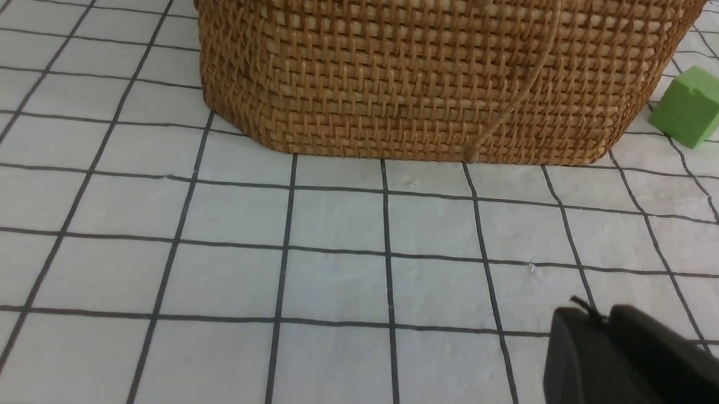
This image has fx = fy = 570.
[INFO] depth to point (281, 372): 23 cm
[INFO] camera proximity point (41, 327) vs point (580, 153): point (41, 327)
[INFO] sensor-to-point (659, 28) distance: 28 cm
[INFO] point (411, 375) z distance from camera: 23 cm
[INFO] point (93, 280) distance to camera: 24 cm
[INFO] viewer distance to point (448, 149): 32 cm
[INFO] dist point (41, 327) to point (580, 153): 29 cm
